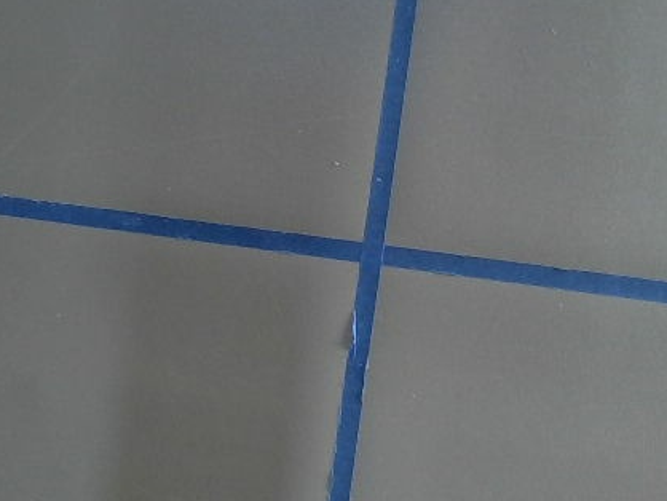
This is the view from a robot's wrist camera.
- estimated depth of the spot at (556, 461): 13.9 inches
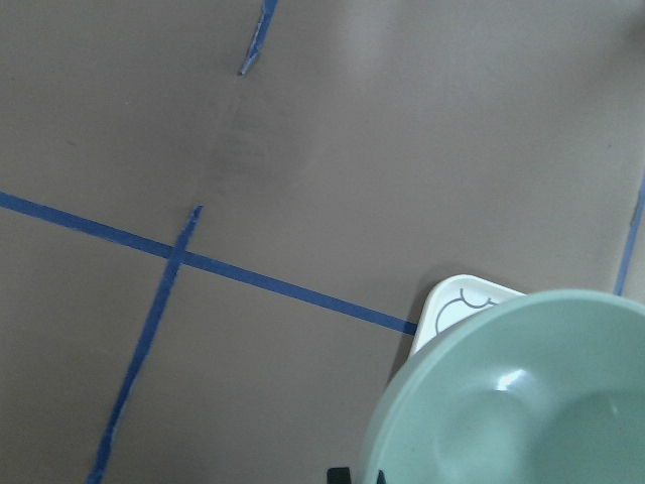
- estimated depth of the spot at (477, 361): 7.5 inches
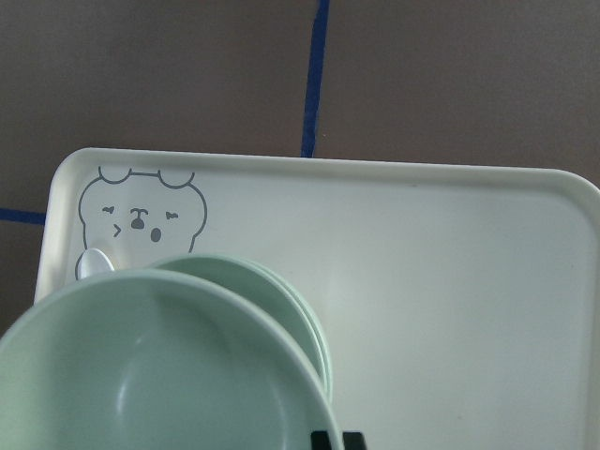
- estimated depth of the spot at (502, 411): 9.6 inches
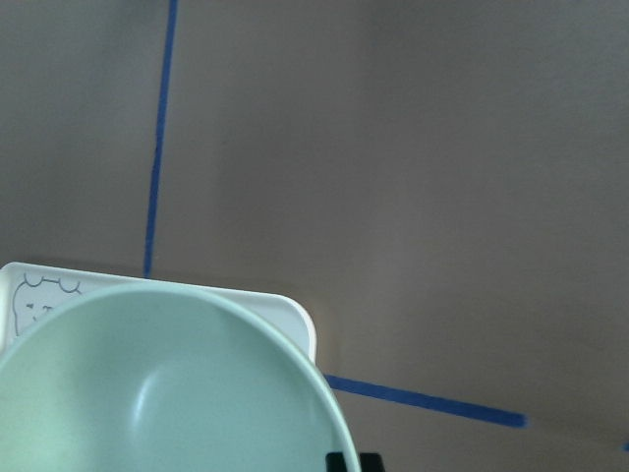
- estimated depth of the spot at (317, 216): 14.2 inches
